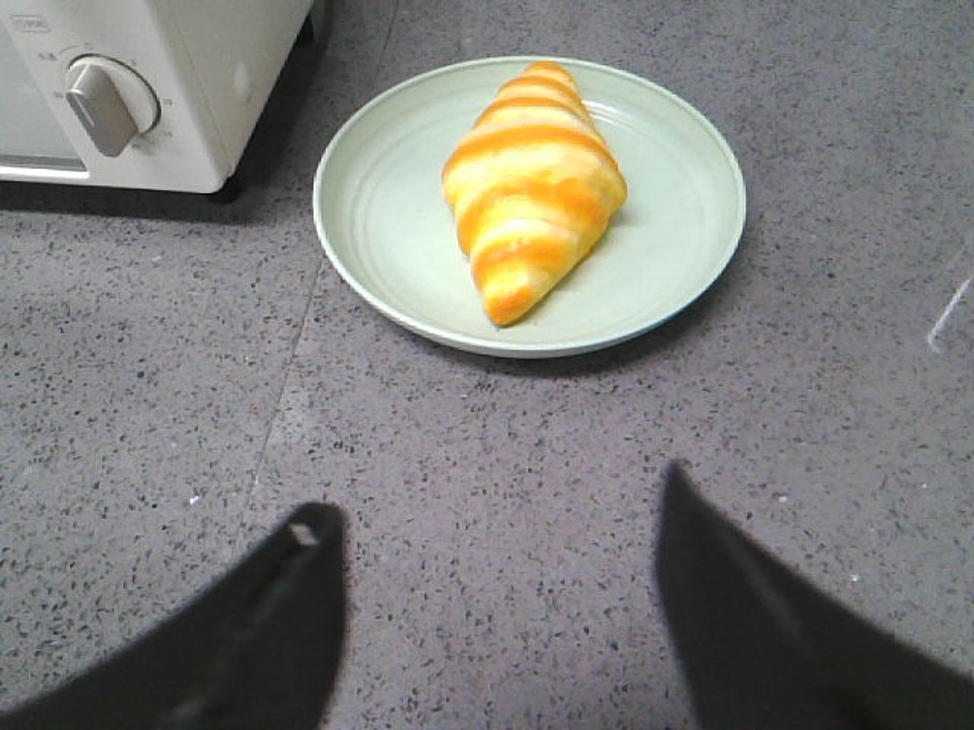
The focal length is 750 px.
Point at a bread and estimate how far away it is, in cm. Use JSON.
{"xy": [533, 178], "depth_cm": 32.1}
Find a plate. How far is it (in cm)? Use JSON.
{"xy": [384, 219], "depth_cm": 36.5}
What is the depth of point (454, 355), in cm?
32.4
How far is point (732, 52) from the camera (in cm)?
45.2
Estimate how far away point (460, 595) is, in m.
0.262
